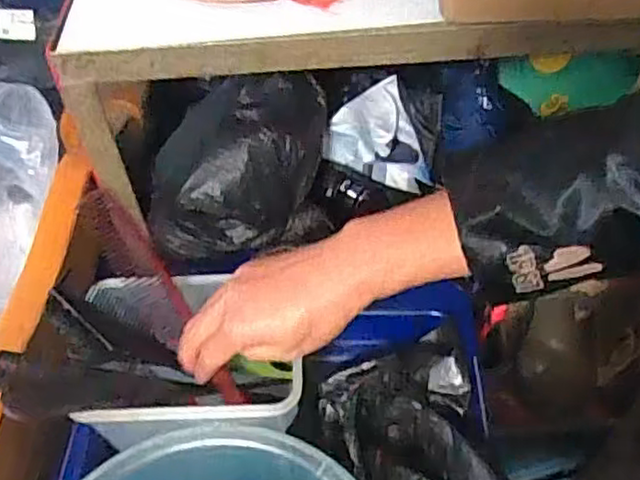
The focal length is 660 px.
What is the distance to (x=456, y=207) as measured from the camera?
0.375m

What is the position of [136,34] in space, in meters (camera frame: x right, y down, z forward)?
(-0.155, -0.175, 0.547)

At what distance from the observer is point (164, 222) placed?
1.877 feet

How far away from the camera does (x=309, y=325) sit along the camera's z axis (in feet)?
1.308

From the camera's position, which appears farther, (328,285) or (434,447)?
(434,447)

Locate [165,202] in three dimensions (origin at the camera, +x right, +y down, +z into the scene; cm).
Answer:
(-13.4, -3.3, 56.7)

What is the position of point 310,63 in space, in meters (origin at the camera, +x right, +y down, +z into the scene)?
(-0.007, -0.126, 0.463)

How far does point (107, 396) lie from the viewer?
43.6 cm

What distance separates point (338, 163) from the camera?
653mm

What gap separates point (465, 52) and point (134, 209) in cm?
30.3

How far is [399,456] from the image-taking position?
478 mm

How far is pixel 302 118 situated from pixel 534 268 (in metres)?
0.281

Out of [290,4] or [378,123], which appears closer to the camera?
[290,4]

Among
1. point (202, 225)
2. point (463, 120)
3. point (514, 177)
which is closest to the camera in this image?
point (514, 177)

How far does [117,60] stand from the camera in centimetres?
45.6

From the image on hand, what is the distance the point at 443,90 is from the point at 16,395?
18.01 inches

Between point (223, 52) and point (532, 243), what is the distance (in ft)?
0.799

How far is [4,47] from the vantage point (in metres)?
0.725

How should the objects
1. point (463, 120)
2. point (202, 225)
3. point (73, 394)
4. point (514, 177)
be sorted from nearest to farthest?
point (514, 177) → point (73, 394) → point (202, 225) → point (463, 120)

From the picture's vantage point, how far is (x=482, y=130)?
0.624 metres

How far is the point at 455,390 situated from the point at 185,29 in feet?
1.107

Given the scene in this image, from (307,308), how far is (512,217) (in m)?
0.130

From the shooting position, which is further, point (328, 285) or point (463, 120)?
point (463, 120)
